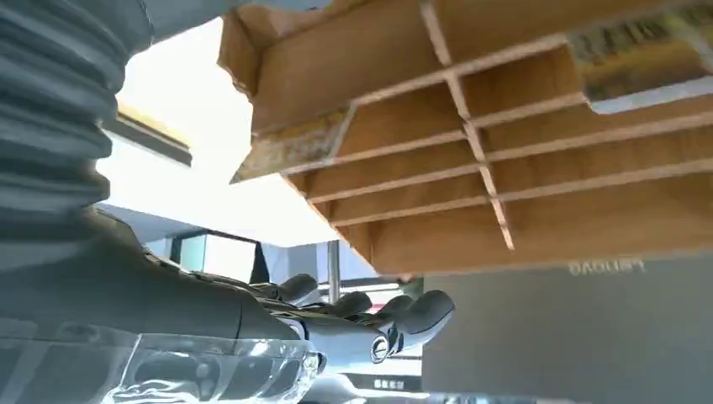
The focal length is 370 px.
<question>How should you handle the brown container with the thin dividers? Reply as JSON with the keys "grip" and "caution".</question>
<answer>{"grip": "hold it by its sturdy outer walls", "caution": "avoid pressing on the thin dividers and keep it steady so nothing falls out"}</answer>
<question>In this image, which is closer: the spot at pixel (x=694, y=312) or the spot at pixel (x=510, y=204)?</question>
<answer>the spot at pixel (x=510, y=204)</answer>
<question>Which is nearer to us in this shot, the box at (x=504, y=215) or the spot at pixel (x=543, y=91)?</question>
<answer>the spot at pixel (x=543, y=91)</answer>
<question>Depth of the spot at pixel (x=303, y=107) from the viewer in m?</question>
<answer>0.169 m</answer>
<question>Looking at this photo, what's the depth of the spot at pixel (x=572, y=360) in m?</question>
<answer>0.317 m</answer>
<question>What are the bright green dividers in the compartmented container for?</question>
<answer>The dividers are brown, not green.</answer>
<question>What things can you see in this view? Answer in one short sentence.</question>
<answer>I can see a grey robotic hand, a brown compartmented container with printed pieces in it, a grey surface with lettering, and a bright light overhead.</answer>
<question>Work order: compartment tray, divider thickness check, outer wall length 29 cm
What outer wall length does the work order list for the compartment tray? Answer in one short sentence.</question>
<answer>The work order lists an outer wall length of 29 cm.</answer>
